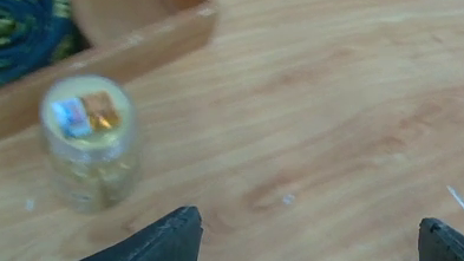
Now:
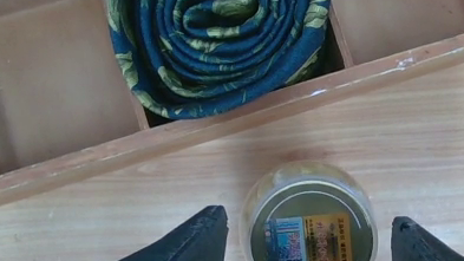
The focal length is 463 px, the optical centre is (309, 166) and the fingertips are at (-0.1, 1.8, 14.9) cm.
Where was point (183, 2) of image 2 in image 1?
out of view
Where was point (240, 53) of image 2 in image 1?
[10, 55]
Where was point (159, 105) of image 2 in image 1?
out of view
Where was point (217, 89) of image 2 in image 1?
out of view
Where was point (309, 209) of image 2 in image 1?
[81, 92]
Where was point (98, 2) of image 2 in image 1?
out of view
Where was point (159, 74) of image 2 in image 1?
out of view
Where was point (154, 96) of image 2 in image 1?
out of view
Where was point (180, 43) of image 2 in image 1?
out of view
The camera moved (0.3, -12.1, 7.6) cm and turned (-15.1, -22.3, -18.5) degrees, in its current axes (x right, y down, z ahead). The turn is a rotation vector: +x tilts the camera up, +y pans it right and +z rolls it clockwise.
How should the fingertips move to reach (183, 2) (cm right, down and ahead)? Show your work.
In image 1: out of view, so can't triangulate
Depth by eye ≈ 19.0 cm
Right of the camera = (x - centre x) * depth / focal length = (183 - 309) * 19.0 / 463 = -5.2 cm
Down from the camera = (y - centre y) * depth / focal length = (2 - 166) * 19.0 / 463 = -6.7 cm
Offset = (right, down, depth) - fingertips = (-5.2, -6.7, 19.0) - (-0.1, 1.8, 14.9) = (-5.1, -8.5, 4.1) cm
Between the fingers? no
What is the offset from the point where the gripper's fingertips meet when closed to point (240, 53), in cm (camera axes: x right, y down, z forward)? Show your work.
In image 1: (10, 55)
Lens distortion: small
Without the rotation = (10, 55) rotated by (15.1, 22.3, 18.5) degrees = (267, -121)
Parallax in y = -121 - 53 = -174 px
Pixels from centre = -121 - 166 = -287 px
Depth = (focal length * move down - pixels from centre * move ahead) / parallax = (463 * (-12.1) - (-287) * 7.6) / (-174) = (-5602.3 - (-2181.2)) / (-174) = -3421.1 / (-174) = 19.7 cm
Right of the camera = (x - centre x) * depth / focal length = (240 - 309) * 19.7 / 463 = -2.9 cm
Down from the camera = (y - centre y) * depth / focal length = (53 - 166) * 19.7 / 463 = -4.8 cm
Offset = (right, down, depth) - fingertips = (-2.9, -4.8, 19.7) - (-0.1, 1.8, 14.9) = (-2.8, -6.6, 4.8) cm
Between the fingers? no
